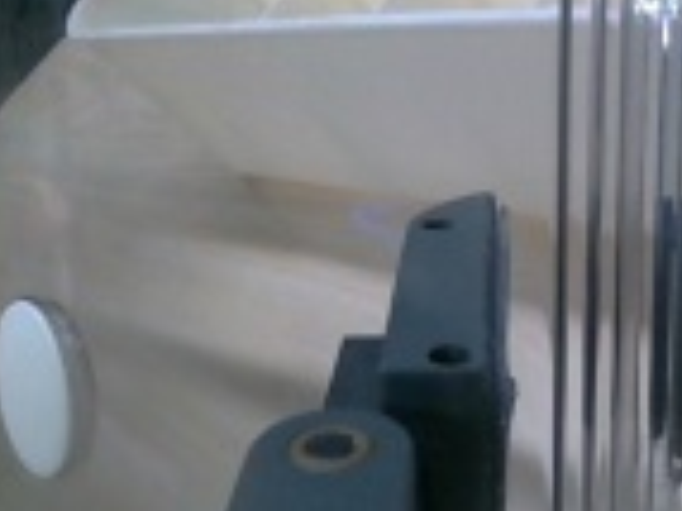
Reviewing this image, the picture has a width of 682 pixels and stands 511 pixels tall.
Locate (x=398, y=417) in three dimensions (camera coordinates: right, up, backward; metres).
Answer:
(0.005, -0.012, -0.077)

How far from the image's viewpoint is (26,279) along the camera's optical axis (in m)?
0.27

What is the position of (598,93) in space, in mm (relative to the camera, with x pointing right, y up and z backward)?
(24, 15, -92)

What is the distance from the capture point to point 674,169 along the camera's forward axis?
0.09 metres

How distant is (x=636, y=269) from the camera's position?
9.2 centimetres

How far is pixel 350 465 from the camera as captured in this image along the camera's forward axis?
0.07 m

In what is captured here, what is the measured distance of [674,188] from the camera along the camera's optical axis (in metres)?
0.09

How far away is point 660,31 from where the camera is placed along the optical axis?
0.296 feet

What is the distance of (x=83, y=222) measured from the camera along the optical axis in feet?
0.84

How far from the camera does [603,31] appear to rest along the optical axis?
0.09m

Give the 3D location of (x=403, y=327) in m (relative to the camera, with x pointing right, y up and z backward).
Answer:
(0.005, -0.006, -0.084)

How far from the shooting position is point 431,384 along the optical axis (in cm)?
7.7
